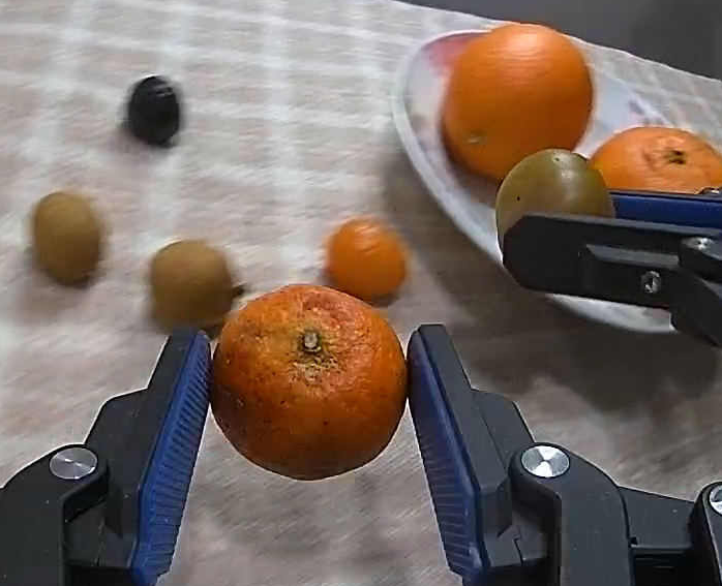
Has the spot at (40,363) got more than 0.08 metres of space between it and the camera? Yes
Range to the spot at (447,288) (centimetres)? The spot at (447,288) sits 23.8 centimetres from the camera.
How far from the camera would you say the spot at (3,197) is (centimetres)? From where the picture was taken, the spot at (3,197) is about 19.4 centimetres away.
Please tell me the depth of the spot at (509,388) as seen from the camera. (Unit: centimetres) The camera is separated from the spot at (509,388) by 21.5 centimetres.
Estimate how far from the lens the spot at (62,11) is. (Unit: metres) The range from the camera to the spot at (62,11) is 0.257 metres.
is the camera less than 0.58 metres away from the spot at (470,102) Yes
